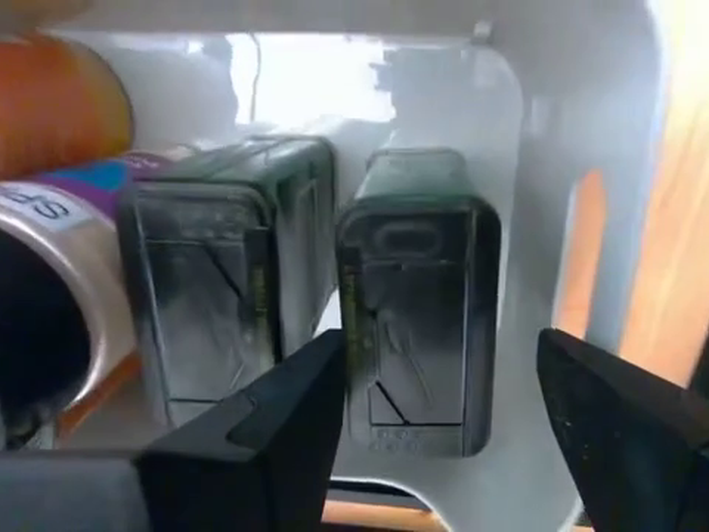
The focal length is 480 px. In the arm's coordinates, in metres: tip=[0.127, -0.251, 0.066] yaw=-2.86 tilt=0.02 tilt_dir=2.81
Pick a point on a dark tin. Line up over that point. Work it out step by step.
Dark tin: at (412, 316)
Going straight down, the gripper lands at: (437, 353)
Error right in the image: about -0.006 m
Error up in the image: about 0.016 m
Image right, in the arm's axes = (cos(yaw), sin(yaw)) = (cos(-2.86), sin(-2.86)) = (-0.961, -0.278)
Image up, in the arm's axes = (-sin(yaw), cos(yaw)) = (0.278, -0.961)
Move = error right * image right + error up * image up = -0.006 * (-0.961, -0.278) + 0.016 * (0.278, -0.961) = (0.010, -0.014) m
New position = tip + move = (0.127, -0.251) + (0.010, -0.014) = (0.137, -0.265) m
Length of the move = sqrt(0.010^2 + (-0.014)^2) = 0.017 m
Lined up already (within 0.02 m)? 0.017 < 0.02, so yes
